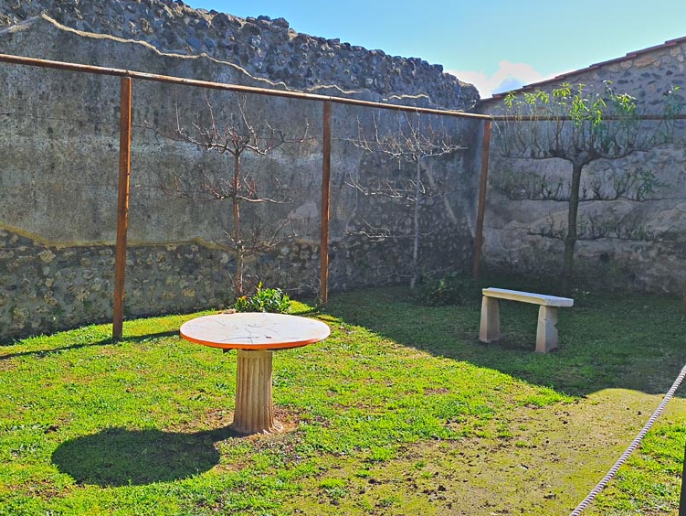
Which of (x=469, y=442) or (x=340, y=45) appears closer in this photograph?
(x=469, y=442)

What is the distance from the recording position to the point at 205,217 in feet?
29.2

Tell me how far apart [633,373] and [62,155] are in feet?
21.4

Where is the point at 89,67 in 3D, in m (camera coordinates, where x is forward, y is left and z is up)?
(6.80, 2.46, 1.85)

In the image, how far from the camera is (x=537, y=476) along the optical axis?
4540mm

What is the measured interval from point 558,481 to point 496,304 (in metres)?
3.96

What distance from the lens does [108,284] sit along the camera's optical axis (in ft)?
26.6

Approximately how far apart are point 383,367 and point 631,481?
10.0 ft

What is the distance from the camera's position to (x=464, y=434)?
527cm

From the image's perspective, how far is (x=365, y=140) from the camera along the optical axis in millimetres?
10823

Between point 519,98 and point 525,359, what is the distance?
19.3 feet

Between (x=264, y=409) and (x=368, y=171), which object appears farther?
(x=368, y=171)

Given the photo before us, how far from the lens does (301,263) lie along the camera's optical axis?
33.1 feet

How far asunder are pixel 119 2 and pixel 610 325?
24.0 ft

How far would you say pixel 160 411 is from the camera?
5591 millimetres

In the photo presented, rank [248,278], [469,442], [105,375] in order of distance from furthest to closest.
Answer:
[248,278], [105,375], [469,442]

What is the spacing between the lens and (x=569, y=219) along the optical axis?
10.1 meters

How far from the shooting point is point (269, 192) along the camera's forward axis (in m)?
9.61

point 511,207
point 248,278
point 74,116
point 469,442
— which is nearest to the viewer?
point 469,442

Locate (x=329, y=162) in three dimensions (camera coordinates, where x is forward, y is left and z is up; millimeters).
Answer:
(9076, 178, 1248)

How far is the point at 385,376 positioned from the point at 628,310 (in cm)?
492

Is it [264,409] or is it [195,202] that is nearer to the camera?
[264,409]

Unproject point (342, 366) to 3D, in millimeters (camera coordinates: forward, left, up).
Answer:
(7053, 9, -1115)
